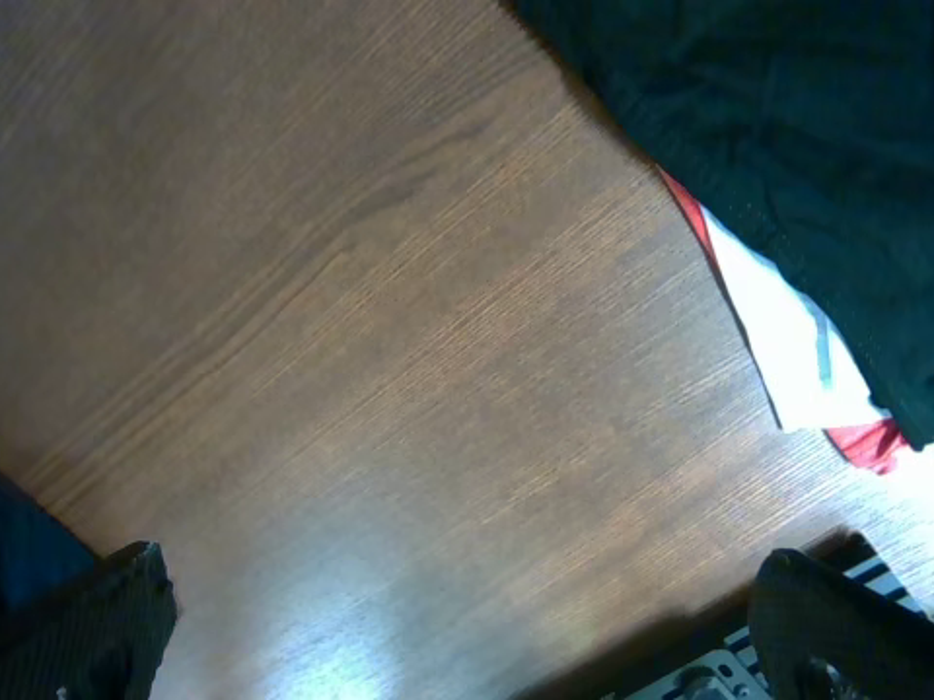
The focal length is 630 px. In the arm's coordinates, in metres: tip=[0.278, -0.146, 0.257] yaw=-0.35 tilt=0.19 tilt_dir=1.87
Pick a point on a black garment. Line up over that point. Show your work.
Black garment: pixel (866, 127)
Where the gripper would land: (520, 279)
Error right in the image: about 0.158 m
Error up in the image: about 0.079 m
Image right, in the arm's axes = (cos(yaw), sin(yaw)) = (cos(-0.35), sin(-0.35)) = (0.939, -0.343)
Image up, in the arm's axes = (-sin(yaw), cos(yaw)) = (0.343, 0.939)
Move = error right * image right + error up * image up = 0.158 * (0.939, -0.343) + 0.079 * (0.343, 0.939) = (0.175, 0.020) m
New position = tip + move = (0.278, -0.146) + (0.175, 0.020) = (0.453, -0.126) m
Length of the move = sqrt(0.175^2 + 0.020^2) = 0.176 m
Already lined up (within 0.02 m)? 0.176 >= 0.02, so no
